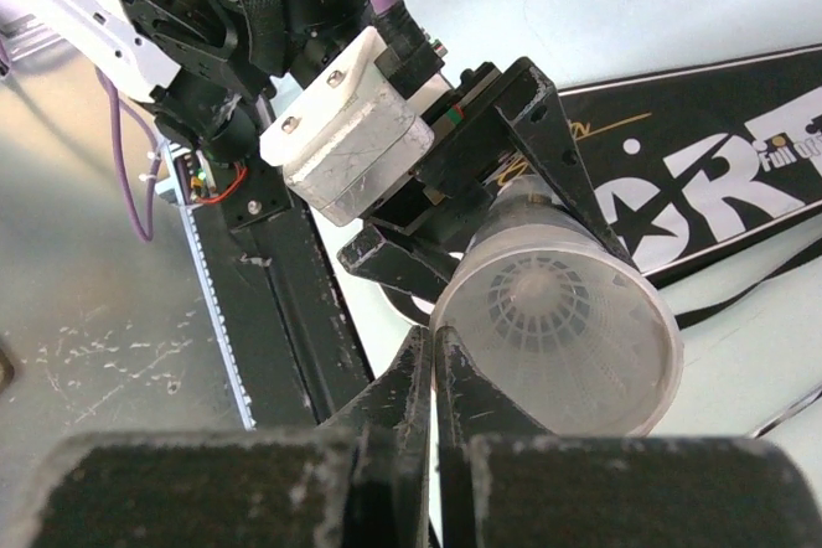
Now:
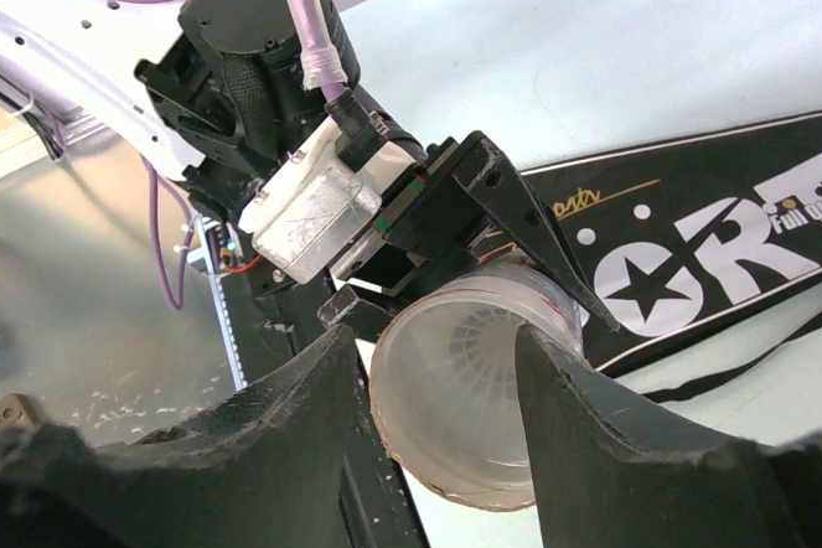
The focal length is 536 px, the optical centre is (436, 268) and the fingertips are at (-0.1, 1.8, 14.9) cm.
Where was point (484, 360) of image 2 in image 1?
[515, 308]
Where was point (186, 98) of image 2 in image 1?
out of view
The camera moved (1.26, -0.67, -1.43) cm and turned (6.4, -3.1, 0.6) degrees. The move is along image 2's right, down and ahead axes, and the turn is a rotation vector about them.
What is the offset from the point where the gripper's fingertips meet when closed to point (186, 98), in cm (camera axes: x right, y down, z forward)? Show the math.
Match in image 1: out of view, so can't triangulate
Estimated depth: about 30.1 cm
Right of the camera = (x - centre x) * depth / focal length = (186 - 436) * 30.1 / 536 = -14.0 cm
Down from the camera = (y - centre y) * depth / focal length = (98 - 268) * 30.1 / 536 = -9.5 cm
From the fingertips = (right, down, depth) - fingertips = (-14.0, -9.5, 30.1) - (-0.1, 1.8, 14.9) = (-13.9, -11.3, 15.2) cm
Between the fingers? no
